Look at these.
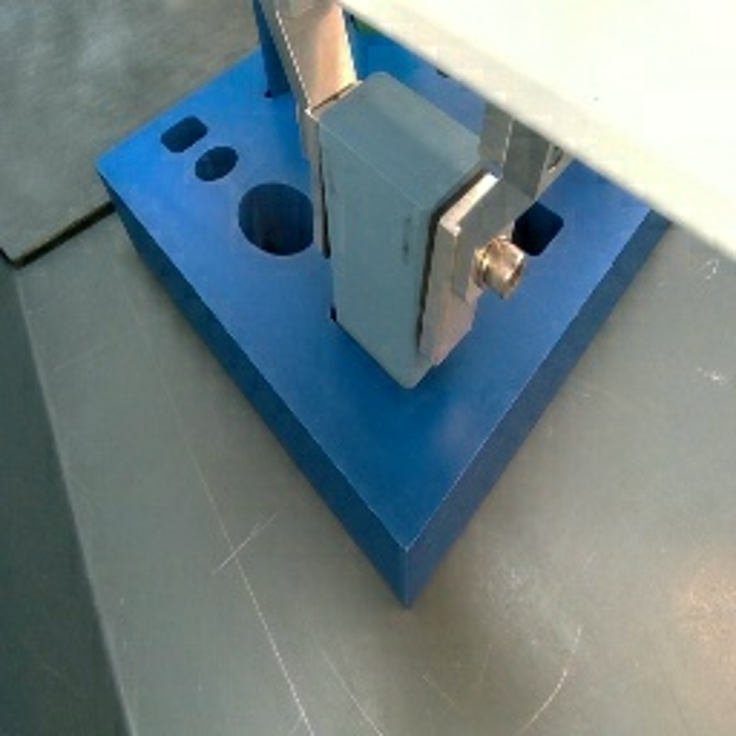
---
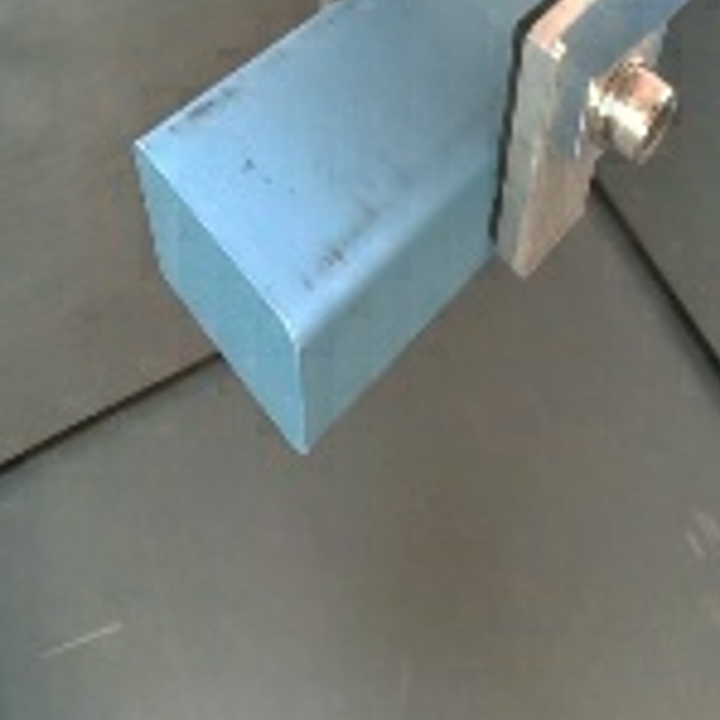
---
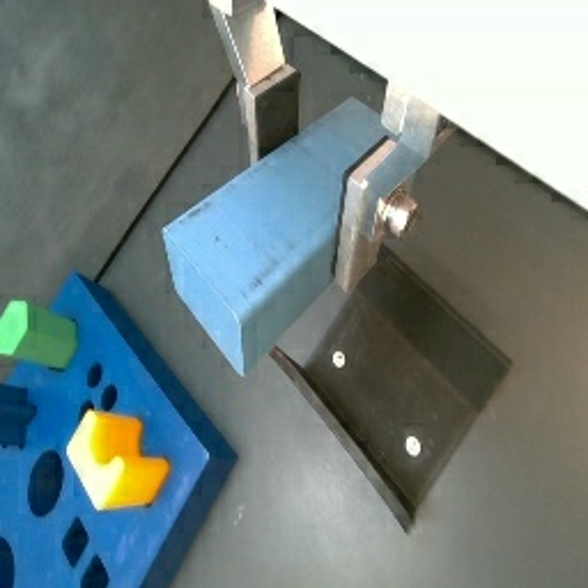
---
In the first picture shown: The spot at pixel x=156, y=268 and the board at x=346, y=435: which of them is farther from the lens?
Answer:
spot at pixel x=156, y=268
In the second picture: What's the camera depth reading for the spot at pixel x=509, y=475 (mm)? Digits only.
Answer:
325
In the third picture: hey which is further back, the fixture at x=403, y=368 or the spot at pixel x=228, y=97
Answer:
spot at pixel x=228, y=97
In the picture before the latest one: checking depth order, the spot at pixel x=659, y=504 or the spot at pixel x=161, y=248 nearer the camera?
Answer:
spot at pixel x=161, y=248
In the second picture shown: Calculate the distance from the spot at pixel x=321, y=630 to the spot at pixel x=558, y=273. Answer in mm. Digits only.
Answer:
172
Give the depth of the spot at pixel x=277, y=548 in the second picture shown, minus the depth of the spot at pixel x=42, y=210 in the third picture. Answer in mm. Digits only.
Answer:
-81
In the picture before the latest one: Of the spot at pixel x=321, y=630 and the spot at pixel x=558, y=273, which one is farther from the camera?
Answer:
spot at pixel x=558, y=273
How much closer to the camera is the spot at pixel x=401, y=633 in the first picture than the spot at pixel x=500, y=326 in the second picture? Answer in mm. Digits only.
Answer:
189
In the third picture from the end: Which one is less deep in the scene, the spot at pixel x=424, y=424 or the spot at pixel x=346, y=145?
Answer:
spot at pixel x=346, y=145
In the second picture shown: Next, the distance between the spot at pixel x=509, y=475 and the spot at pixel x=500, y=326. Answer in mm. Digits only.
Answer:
58
